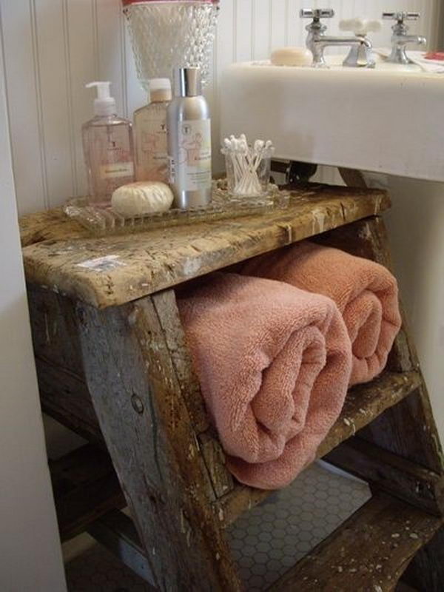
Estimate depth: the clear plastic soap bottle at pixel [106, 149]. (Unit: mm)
1413 millimetres.
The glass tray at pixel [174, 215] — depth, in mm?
About 1335 millimetres from the camera.
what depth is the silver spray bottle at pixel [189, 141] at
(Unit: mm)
I'd say 1335 millimetres.
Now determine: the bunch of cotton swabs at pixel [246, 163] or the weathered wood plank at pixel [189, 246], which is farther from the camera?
It's the bunch of cotton swabs.
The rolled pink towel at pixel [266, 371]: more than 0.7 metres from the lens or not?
Yep.
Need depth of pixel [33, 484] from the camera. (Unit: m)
1.252 metres, roughly.
